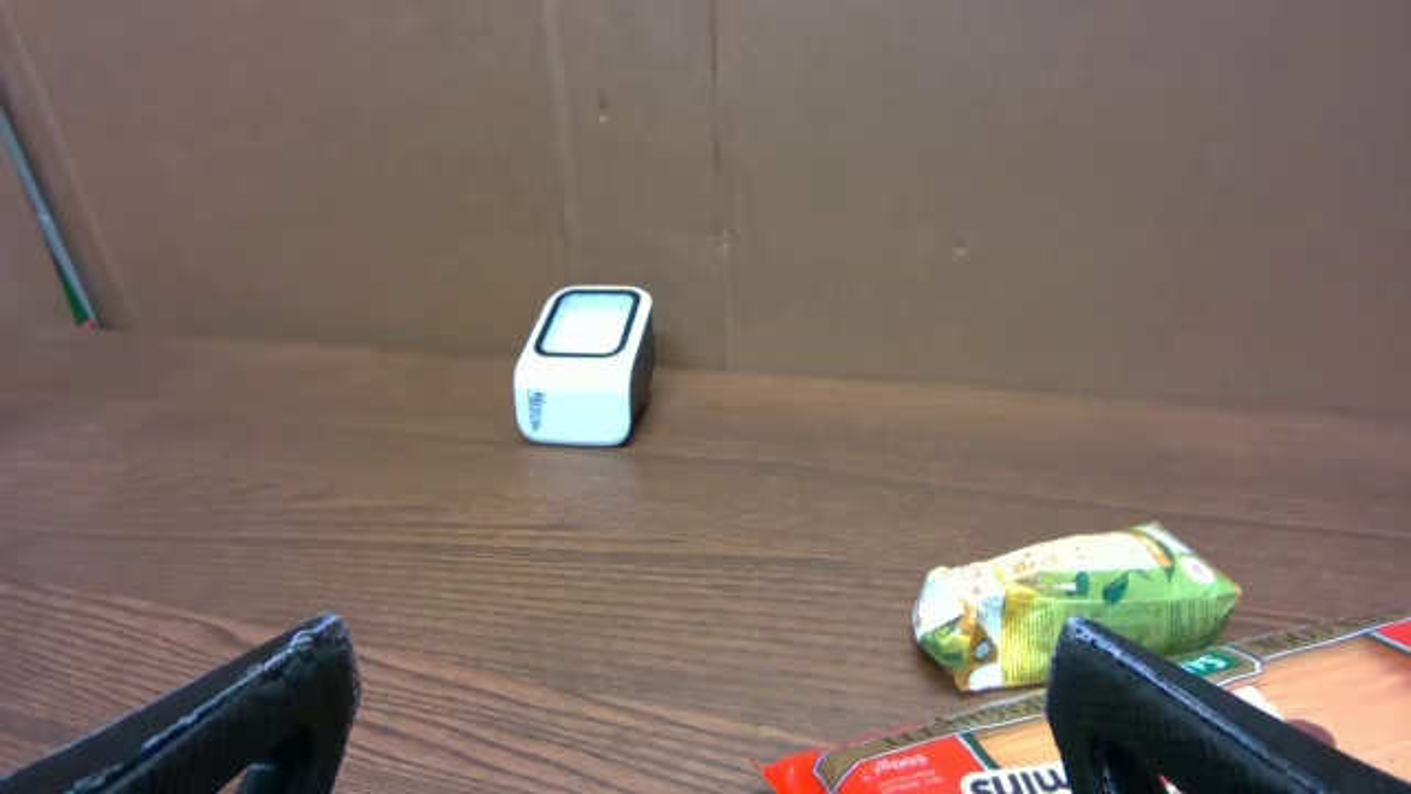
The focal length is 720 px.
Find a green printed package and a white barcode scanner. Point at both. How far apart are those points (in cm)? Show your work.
Green printed package: at (1129, 581), depth ~ 31.1 cm
White barcode scanner: at (585, 365), depth ~ 52.3 cm
Gap in the image plane ~ 29.0 cm
Depth gap = 52.3 - 31.1 = 21.2 cm
Straight-line distance = sqrt(gap in the image plane**2 + depth gap**2) = sqrt(29.0**2 + 21.2**2) = 35.9 cm
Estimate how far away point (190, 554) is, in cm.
43.4
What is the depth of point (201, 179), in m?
0.758
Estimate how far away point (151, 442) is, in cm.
57.5
